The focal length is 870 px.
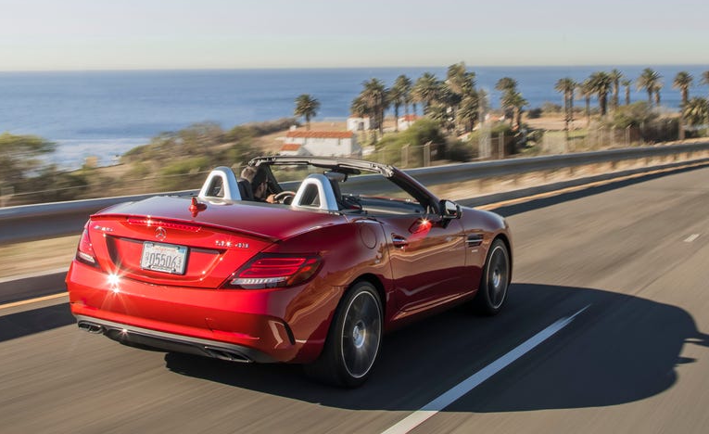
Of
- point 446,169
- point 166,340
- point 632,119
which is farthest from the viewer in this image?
point 632,119

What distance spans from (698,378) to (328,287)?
268cm

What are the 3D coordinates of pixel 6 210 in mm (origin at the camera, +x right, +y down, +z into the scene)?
(-3306, -66, 8257)

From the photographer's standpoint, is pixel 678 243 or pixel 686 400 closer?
pixel 686 400

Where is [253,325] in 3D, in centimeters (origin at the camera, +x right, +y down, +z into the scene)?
(-55, 59, 475)

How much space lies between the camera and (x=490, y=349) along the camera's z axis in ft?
21.0

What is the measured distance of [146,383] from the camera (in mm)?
5371

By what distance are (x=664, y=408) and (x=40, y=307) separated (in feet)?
16.2

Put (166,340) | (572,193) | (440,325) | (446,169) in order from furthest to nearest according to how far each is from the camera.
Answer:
1. (572,193)
2. (446,169)
3. (440,325)
4. (166,340)

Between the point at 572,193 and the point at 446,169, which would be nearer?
the point at 446,169

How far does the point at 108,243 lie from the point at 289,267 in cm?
116

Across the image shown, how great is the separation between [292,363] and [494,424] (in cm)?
119

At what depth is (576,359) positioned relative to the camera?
6.16 m

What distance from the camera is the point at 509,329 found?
23.1 ft

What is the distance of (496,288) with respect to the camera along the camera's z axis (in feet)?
24.8

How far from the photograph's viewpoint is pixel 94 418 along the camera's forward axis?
4756mm

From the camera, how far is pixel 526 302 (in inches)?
321

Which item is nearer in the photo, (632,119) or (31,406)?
(31,406)

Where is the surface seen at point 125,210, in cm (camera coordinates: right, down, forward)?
(-141, -4, 534)

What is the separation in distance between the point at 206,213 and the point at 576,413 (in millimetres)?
2467

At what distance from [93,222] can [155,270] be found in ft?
2.23

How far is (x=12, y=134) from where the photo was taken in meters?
16.8

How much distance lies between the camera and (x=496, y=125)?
44.6 metres
